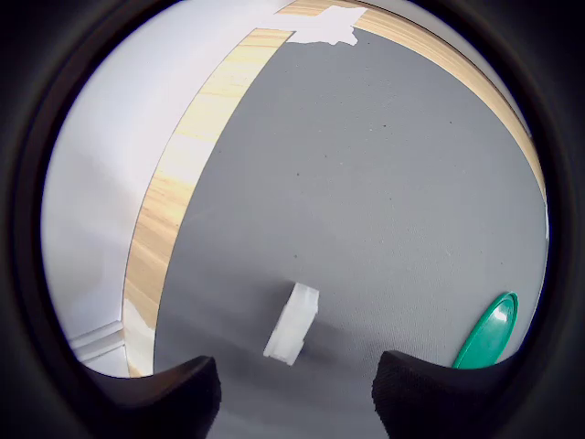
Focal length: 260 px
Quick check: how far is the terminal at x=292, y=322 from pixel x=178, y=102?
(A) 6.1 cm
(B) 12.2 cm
B
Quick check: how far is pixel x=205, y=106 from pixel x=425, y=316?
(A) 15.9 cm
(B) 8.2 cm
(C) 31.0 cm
A
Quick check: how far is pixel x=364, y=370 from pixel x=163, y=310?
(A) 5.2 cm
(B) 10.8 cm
B
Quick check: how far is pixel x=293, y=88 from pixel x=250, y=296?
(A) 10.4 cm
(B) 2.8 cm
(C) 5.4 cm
A
